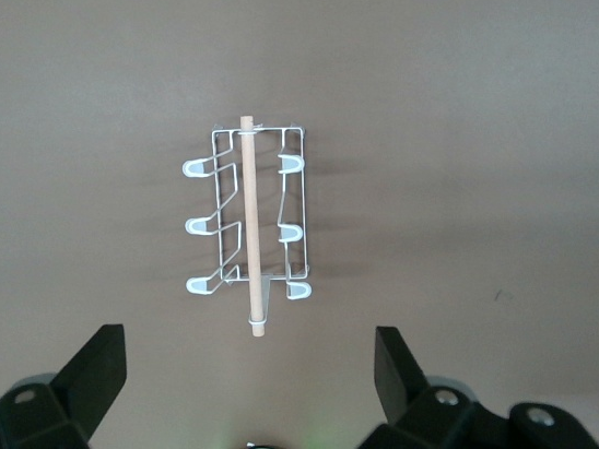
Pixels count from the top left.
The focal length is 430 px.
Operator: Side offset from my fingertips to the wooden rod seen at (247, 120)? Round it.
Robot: 2 centimeters to the left.
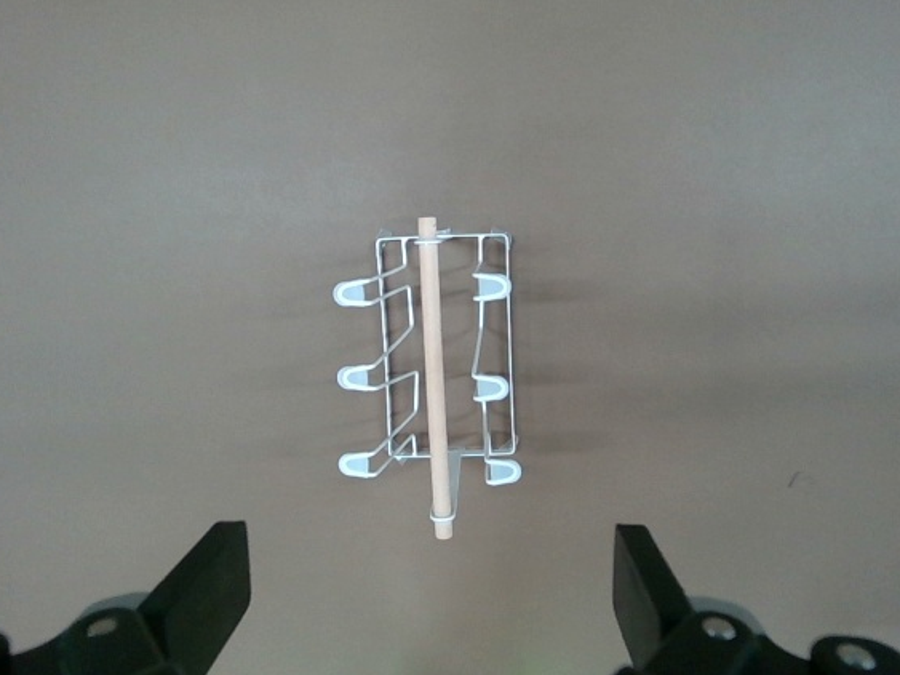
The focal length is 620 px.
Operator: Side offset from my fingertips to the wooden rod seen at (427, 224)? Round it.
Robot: 2 centimeters to the left.
